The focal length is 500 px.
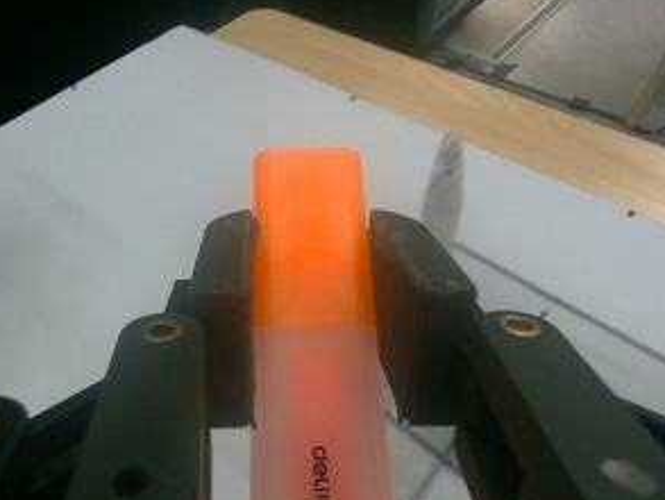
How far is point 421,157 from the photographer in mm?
342

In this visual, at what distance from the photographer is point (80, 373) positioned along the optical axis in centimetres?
23.7

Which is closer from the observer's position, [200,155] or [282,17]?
[200,155]

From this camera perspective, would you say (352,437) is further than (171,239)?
No

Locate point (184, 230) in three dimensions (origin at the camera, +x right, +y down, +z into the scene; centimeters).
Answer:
(-9.2, -1.2, 29.8)

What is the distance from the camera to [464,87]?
1.413ft

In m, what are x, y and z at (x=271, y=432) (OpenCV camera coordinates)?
(-0.009, 0.028, 0.074)

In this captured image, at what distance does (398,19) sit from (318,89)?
1188mm

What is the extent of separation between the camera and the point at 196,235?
0.972 feet

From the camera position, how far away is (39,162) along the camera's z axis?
0.34m

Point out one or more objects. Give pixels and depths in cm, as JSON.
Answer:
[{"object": "box", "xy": [443, 189], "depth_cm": 15.1}, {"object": "orange highlighter", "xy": [307, 246], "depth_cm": 8.7}]

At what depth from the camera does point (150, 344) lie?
6.5cm

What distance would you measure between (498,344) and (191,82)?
0.39 meters

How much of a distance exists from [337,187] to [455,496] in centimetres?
17.0

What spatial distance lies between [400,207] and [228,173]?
0.12 metres

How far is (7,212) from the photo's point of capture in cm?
30.6

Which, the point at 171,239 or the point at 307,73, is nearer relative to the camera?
the point at 171,239

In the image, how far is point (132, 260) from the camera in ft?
0.93
